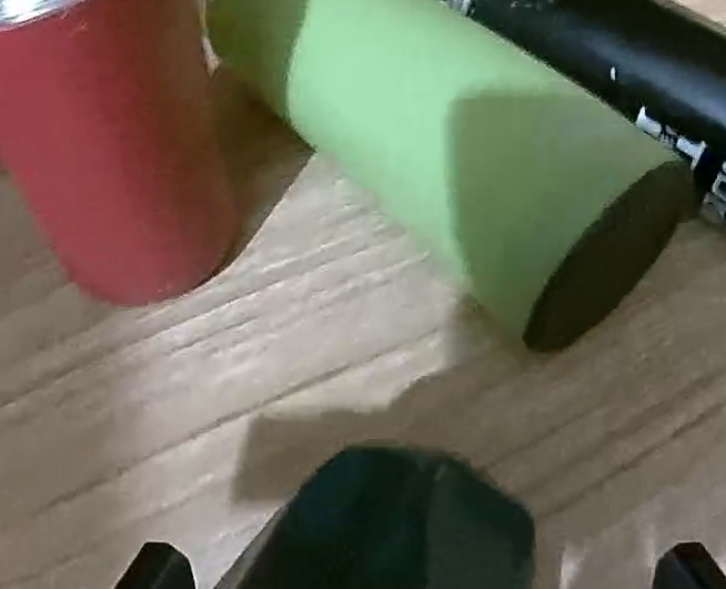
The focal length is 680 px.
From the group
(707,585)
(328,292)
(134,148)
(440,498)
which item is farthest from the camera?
(328,292)

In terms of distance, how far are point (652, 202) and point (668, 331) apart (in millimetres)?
57

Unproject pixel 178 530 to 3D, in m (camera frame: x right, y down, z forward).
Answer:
(-0.050, 0.061, 0.167)

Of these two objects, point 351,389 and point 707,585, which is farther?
point 351,389

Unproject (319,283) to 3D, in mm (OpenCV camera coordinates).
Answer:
(-14, -4, 211)

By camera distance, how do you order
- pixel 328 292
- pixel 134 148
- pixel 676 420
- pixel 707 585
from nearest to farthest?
pixel 707 585 < pixel 134 148 < pixel 676 420 < pixel 328 292

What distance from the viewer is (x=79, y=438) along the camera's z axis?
182 millimetres

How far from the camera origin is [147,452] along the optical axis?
0.180m

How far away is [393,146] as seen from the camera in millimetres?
180

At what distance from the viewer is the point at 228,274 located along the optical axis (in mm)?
213

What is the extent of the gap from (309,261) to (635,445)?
11.4 centimetres

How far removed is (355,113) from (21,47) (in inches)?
3.72

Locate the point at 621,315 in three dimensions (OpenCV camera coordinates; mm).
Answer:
(80, 5, 201)

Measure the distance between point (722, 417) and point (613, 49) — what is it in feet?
0.390

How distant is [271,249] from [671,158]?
0.125 metres

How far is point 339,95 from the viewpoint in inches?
7.51

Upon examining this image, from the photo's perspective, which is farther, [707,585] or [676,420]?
[676,420]

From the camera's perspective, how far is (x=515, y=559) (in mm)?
116

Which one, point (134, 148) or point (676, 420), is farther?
point (676, 420)

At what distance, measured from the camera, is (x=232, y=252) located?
219 millimetres

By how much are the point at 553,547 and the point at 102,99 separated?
155 mm

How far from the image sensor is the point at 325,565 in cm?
10.8

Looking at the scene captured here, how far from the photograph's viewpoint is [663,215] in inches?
6.72
